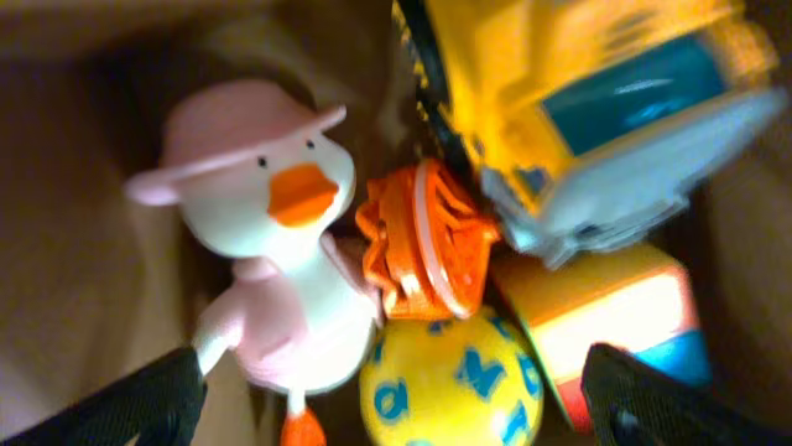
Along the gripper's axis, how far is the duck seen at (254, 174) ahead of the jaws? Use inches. 1.0
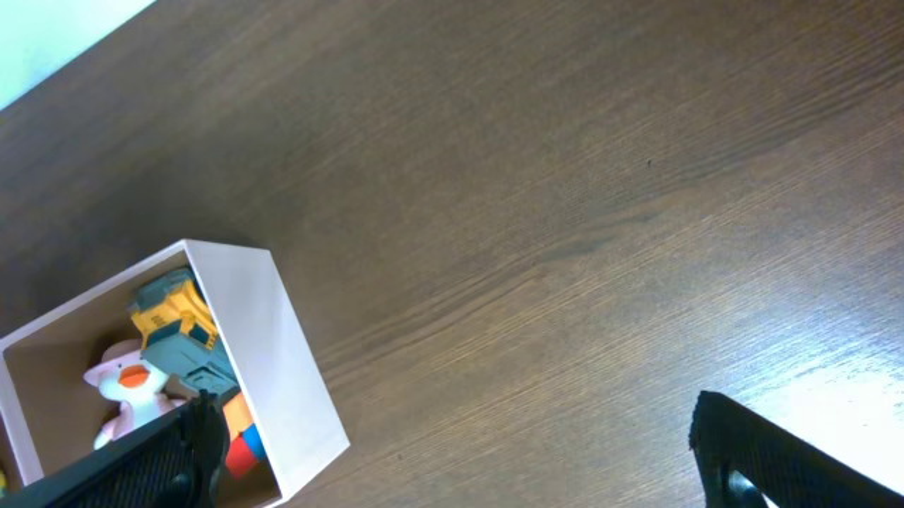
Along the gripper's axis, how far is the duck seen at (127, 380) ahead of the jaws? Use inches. 8.7
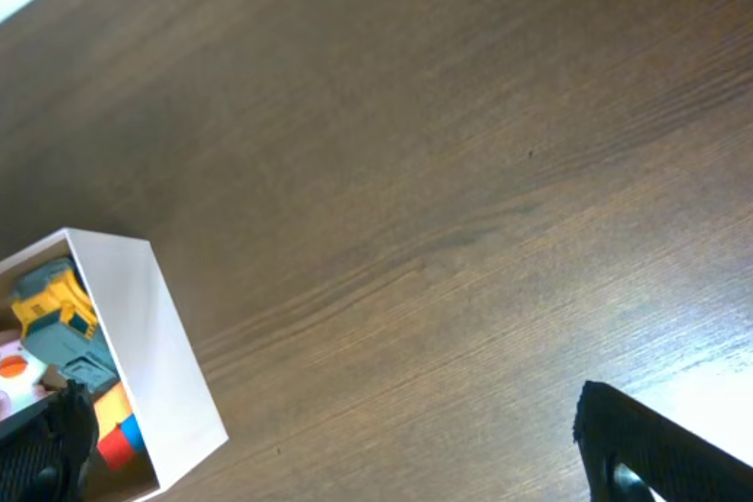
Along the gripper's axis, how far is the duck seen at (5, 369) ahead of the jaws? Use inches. 8.9
